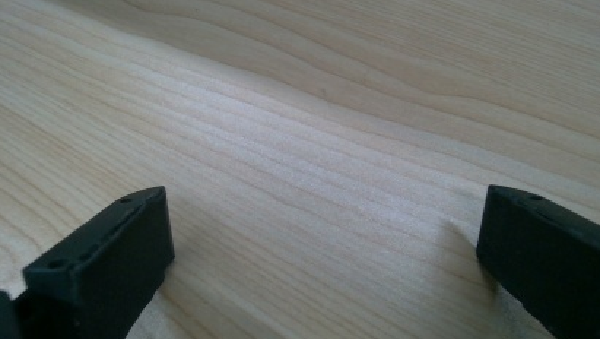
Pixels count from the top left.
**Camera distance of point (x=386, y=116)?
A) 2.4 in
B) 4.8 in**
B

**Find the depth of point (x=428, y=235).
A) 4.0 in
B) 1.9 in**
A

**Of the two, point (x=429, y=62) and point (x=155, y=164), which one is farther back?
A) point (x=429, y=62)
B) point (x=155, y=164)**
A

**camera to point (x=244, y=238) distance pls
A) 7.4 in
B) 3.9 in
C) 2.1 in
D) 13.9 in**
B

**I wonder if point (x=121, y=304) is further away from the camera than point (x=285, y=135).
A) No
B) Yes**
A

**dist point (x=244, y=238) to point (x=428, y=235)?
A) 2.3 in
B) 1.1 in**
A

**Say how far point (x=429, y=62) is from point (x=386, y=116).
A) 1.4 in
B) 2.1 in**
A

